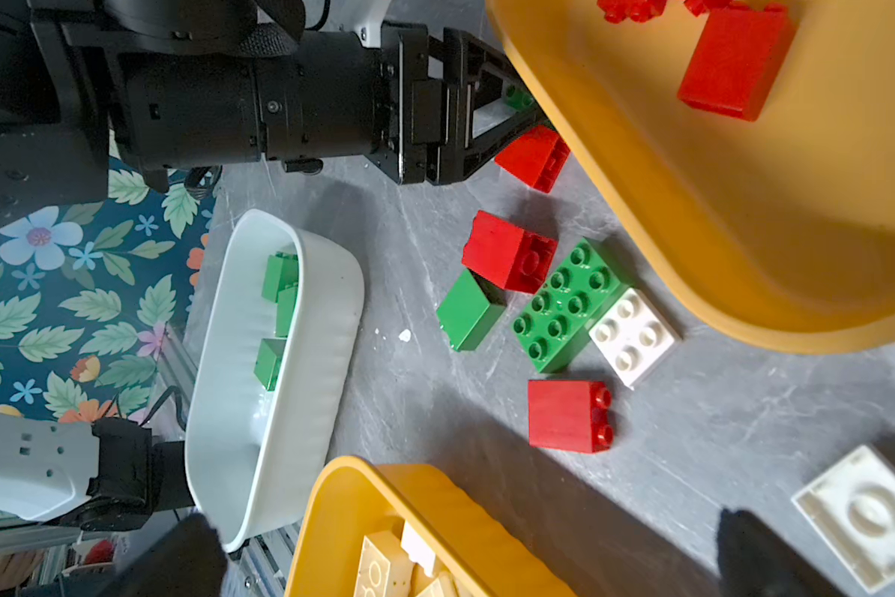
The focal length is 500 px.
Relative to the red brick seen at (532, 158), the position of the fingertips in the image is lower.
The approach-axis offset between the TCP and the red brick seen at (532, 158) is 22.0 centimeters.
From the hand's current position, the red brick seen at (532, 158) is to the right.
